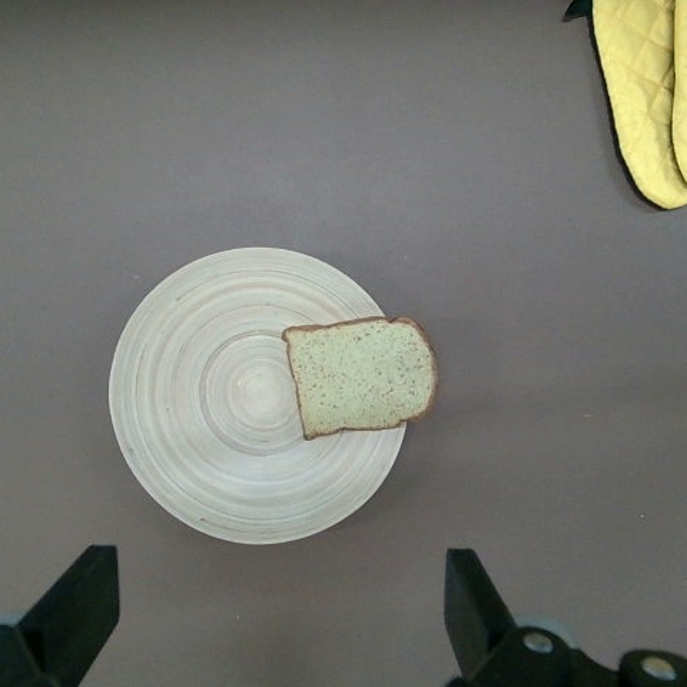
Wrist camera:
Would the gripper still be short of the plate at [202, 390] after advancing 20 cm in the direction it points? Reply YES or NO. YES.
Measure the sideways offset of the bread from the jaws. 5.3 cm to the right, more or less.
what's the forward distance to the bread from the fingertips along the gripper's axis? Close to 37.3 cm.
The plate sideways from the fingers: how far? Looks like 11.2 cm to the left.
